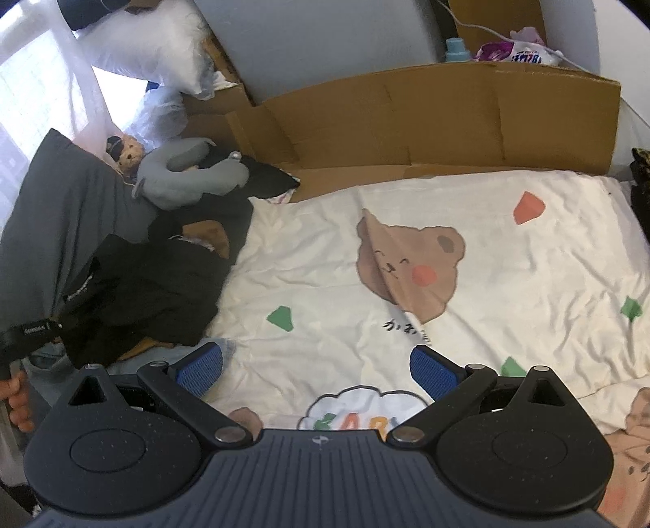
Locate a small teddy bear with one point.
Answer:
(128, 152)

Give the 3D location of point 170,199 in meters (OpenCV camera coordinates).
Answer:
(-0.329, -0.165, 0.585)

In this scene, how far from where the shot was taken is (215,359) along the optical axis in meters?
0.122

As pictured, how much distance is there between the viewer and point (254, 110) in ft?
2.047

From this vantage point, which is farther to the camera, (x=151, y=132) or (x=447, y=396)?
(x=151, y=132)

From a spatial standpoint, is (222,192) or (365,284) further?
(222,192)

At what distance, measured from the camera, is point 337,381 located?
374 mm

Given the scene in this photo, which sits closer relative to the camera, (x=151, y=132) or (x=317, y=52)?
(x=317, y=52)

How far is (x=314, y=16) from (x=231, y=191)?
0.422m

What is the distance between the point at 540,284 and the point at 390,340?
0.737 feet

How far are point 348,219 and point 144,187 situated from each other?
0.463 meters

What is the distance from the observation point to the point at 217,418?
0.062 metres

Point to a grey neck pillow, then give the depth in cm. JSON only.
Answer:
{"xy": [191, 179], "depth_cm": 60.4}

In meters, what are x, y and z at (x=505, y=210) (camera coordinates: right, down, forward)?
(0.299, -0.105, 0.414)

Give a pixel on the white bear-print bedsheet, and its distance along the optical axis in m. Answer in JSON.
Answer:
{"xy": [406, 268], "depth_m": 0.434}

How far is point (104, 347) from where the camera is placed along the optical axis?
41.8cm

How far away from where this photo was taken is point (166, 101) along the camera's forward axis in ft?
1.984

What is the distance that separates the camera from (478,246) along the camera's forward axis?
1.328ft

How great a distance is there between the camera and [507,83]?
320 mm

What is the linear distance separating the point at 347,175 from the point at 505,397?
641 mm
